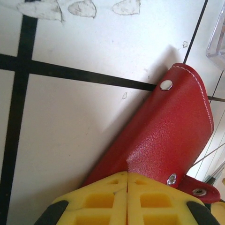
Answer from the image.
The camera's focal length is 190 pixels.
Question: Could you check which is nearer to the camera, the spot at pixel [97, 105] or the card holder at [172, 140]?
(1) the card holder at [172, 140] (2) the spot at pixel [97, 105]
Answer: 2

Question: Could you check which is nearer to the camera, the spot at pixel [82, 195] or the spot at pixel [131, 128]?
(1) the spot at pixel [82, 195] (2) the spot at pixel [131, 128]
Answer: 1

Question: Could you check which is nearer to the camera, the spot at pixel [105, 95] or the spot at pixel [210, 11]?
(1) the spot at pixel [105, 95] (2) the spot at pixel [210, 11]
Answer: 1

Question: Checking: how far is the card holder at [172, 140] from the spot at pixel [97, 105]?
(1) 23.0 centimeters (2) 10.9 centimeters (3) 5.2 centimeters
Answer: 3

